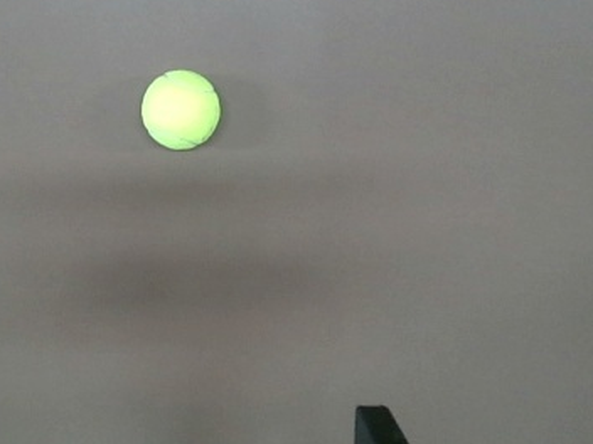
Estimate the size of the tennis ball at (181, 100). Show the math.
Actual size ≈ 6.3 cm
Edges: (181, 71), (181, 148)
Apparent size = 148 − 71 = 77 px
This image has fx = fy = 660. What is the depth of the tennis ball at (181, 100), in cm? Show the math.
Distance from the camera = focal length × actual size ÷ apparent size = 660 × 6.3 ÷ 77 = 54.0 cm
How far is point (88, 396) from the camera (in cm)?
63.5
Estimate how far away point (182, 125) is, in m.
0.53
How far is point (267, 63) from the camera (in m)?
0.57
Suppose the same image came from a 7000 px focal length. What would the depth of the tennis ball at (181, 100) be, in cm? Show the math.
Distance from the camera = focal length × actual size ÷ apparent size = 7000 × 6.3 ÷ 77 = 572.7 cm
